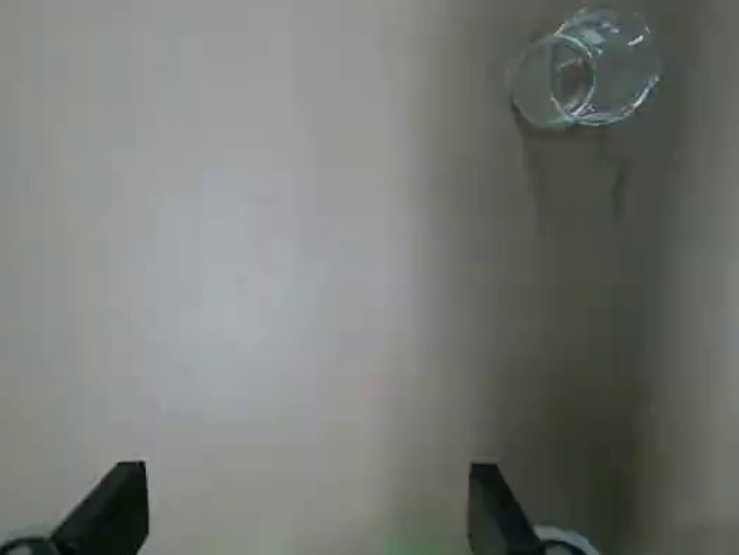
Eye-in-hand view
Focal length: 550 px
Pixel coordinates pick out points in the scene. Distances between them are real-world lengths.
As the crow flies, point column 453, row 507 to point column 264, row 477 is 24.1 centimetres.
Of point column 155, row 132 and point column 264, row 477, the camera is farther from point column 264, row 477.
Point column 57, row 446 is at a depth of 64.6 centimetres.
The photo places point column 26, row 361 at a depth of 62.0 centimetres.
